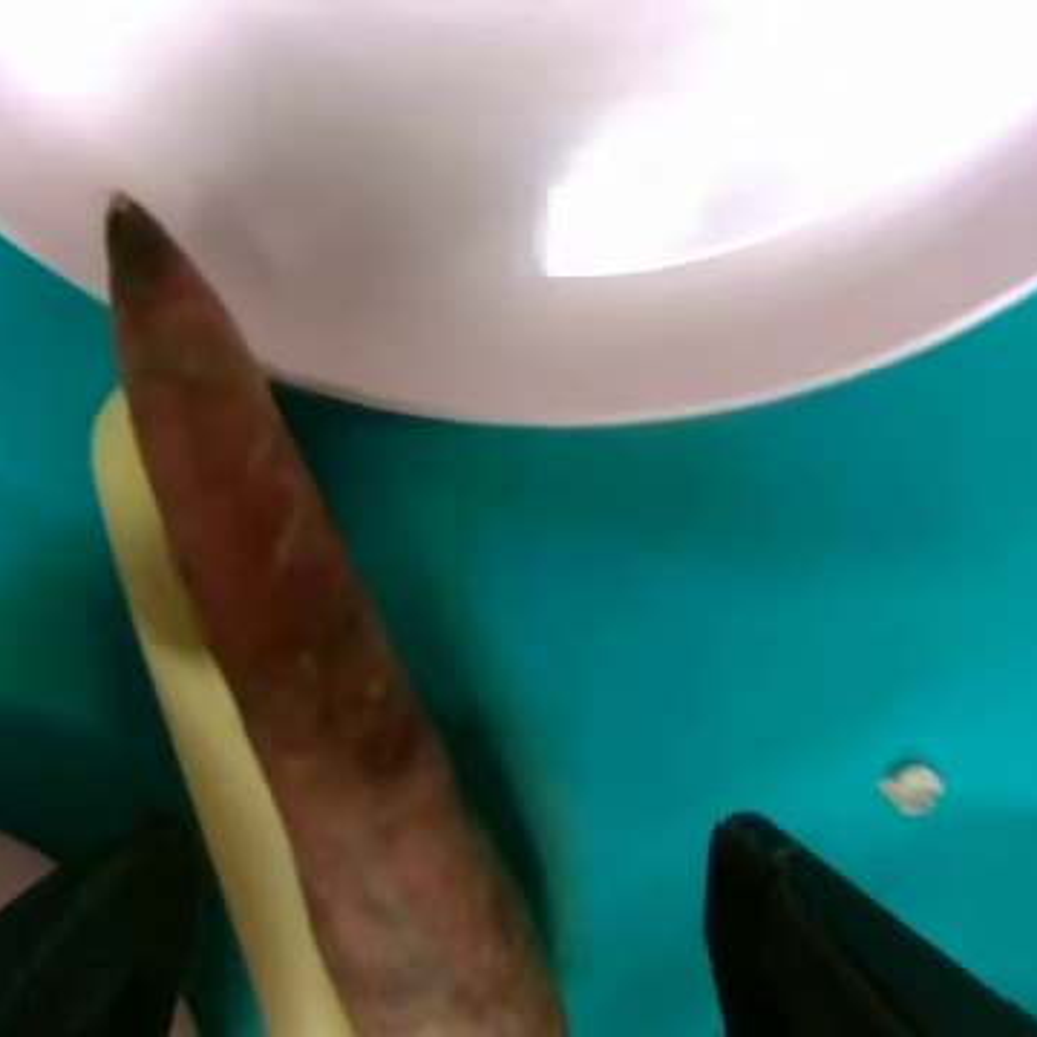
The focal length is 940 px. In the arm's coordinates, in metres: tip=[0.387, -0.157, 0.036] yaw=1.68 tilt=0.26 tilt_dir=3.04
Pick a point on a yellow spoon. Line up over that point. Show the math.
Yellow spoon: at (211, 779)
Going straight down, the gripper lands at: (445, 814)
Offset right in the image ~ -0.028 m
Offset up in the image ~ -0.003 m
Image right, in the arm's axes = (cos(yaw), sin(yaw)) = (cos(1.68), sin(1.68)) = (-0.109, 0.994)
Image up, in the arm's axes = (-sin(yaw), cos(yaw)) = (-0.994, -0.109)
Move = offset right * image right + offset up * image up = -0.028 * (-0.109, 0.994) + (-0.003) * (-0.994, -0.109) = (0.006, -0.028) m
Target = tip + move = (0.387, -0.157) + (0.006, -0.028) = (0.393, -0.185) m
Length of the move = sqrt(0.006**2 + (-0.028)**2) = 0.029 m
Lined up before moving (within 0.02 m)? 0.029 >= 0.02, so no
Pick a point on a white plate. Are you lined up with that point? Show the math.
White plate: at (689, 200)
Going straight down, the gripper lands at: (445, 814)
Offset right in the image ~ 0.029 m
Offset up in the image ~ 0.067 m
Image right, in the arm's axes = (cos(yaw), sin(yaw)) = (cos(1.68), sin(1.68)) = (-0.109, 0.994)
Image up, in the arm's axes = (-sin(yaw), cos(yaw)) = (-0.994, -0.109)
Move = offset right * image right + offset up * image up = 0.029 * (-0.109, 0.994) + 0.067 * (-0.994, -0.109) = (-0.070, 0.022) m
Target = tip + move = (0.387, -0.157) + (-0.070, 0.022) = (0.317, -0.135) m
Length of the move = sqrt((-0.070)**2 + 0.022**2) = 0.073 m
Lined up (within 0.02 m)? 0.073 >= 0.02, so no
